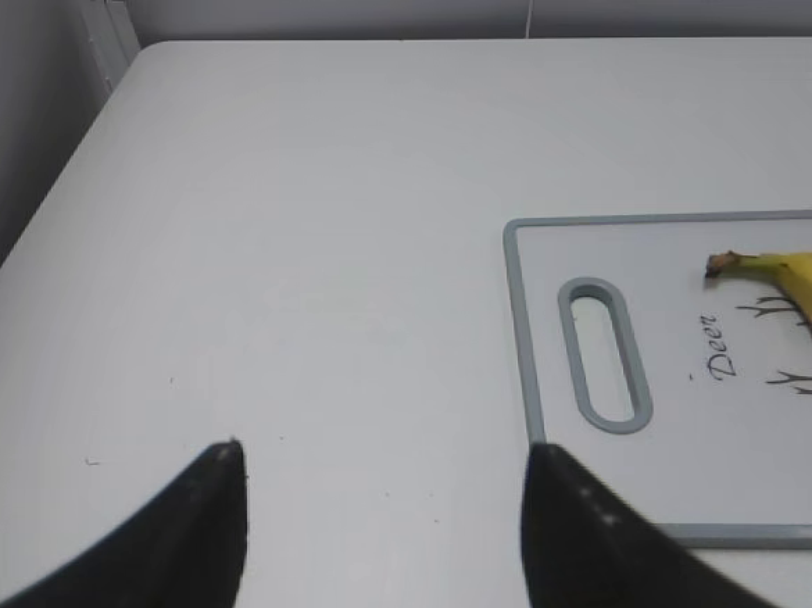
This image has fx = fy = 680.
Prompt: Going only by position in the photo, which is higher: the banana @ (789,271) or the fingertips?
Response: the banana @ (789,271)

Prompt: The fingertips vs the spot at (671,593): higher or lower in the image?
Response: higher

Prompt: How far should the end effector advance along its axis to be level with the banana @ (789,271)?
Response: 29.2 cm

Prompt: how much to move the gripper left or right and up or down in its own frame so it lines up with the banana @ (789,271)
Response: 24.4 cm right, 4.8 cm down

